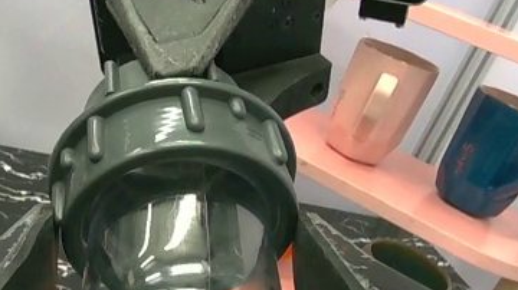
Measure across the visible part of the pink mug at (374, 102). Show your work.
Physical size: about 7.4 cm
Edge pixels: (341, 85), (411, 121)
Apparent size = sqrt((411 - 341)^2 + (121 - 85)^2) = 79 px
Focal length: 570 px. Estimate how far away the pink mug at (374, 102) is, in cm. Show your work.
Distance = focal length * physical size / apparent size = 570 * 7.4 / 79 = 53.4 cm
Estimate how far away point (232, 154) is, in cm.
12.5
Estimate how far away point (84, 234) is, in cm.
13.3
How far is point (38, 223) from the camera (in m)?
0.127
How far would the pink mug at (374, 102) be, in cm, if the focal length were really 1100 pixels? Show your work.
Distance = focal length * physical size / apparent size = 1100 * 7.4 / 79 = 103.0 cm
